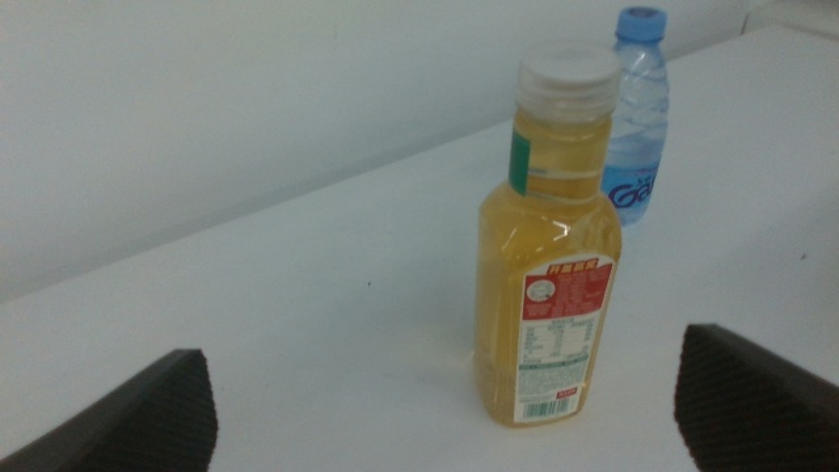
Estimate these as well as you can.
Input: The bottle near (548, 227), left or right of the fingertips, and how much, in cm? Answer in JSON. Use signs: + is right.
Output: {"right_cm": 5.2}
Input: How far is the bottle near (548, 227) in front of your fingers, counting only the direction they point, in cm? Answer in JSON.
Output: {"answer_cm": 14.2}
